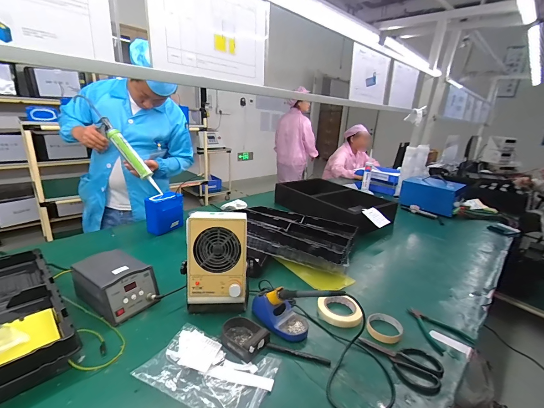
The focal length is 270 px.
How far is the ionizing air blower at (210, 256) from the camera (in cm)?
70.3
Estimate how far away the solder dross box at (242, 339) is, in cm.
61.5
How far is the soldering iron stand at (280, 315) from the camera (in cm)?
67.1
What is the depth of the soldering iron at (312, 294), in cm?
60.7
